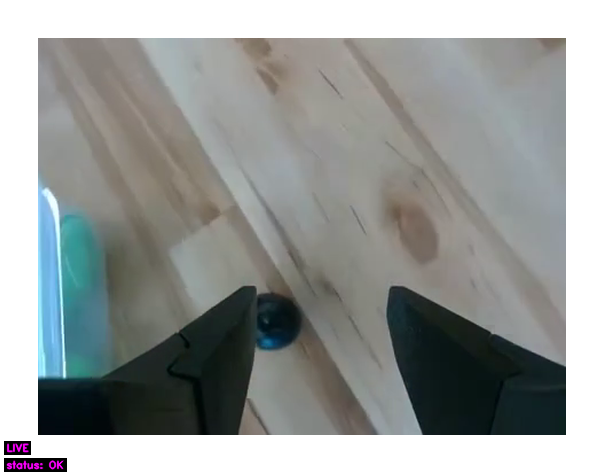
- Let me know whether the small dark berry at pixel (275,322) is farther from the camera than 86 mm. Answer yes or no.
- Yes
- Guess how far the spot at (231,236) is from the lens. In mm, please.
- Depth: 184 mm.
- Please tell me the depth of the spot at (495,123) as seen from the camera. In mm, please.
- 177 mm or so.
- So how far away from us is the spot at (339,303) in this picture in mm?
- Close to 175 mm.
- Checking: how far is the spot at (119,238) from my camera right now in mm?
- The spot at (119,238) sits about 189 mm away.
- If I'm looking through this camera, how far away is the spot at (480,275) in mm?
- The camera is 171 mm from the spot at (480,275).
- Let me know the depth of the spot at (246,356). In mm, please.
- I'd estimate 89 mm.
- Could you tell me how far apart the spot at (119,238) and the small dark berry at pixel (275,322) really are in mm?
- I get 93 mm.
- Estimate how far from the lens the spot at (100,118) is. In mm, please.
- About 196 mm from the camera.
